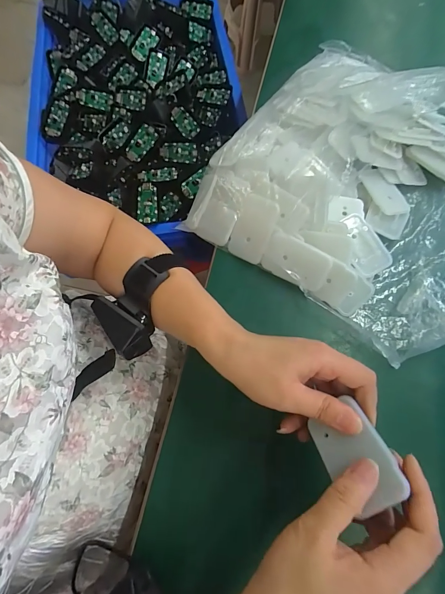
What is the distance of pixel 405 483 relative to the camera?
0.192 m

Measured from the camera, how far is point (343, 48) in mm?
426

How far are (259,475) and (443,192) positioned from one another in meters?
0.381

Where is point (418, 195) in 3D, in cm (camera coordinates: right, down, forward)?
(23.6, -12.3, 37.8)

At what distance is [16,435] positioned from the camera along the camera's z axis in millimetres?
199

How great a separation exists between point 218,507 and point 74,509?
126 millimetres

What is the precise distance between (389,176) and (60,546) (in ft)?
1.635

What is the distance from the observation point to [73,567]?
0.993ft

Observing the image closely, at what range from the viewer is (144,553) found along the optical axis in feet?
0.834

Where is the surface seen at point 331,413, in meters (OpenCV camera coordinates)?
(0.077, 0.081, 0.223)

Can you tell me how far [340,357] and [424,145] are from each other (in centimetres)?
30.6

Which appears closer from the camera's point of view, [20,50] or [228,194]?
[228,194]

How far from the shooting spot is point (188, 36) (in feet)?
2.177

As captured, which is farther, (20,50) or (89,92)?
(20,50)

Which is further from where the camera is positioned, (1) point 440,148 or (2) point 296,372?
(1) point 440,148

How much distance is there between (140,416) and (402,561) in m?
0.246

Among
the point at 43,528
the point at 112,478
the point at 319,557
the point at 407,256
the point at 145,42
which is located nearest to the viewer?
the point at 319,557

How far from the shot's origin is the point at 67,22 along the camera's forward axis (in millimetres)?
650

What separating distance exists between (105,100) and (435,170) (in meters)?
0.562

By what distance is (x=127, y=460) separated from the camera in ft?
1.038

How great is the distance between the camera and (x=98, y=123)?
0.589 metres

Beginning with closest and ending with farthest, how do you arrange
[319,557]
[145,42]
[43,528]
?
[319,557] → [43,528] → [145,42]

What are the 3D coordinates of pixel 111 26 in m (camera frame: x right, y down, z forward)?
(-0.223, -0.550, 0.640)
